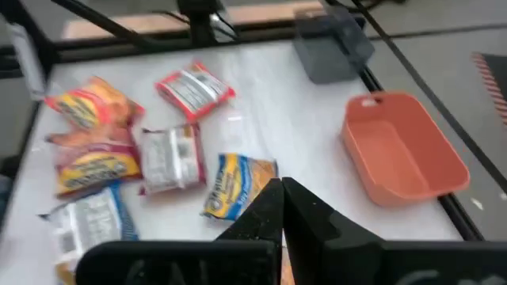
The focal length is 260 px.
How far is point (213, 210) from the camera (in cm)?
39.6
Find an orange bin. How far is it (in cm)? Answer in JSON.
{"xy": [413, 170], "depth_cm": 47.3}
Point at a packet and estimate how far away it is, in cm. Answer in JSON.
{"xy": [191, 88], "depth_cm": 52.6}
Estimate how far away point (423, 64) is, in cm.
194.7
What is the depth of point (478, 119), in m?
1.662
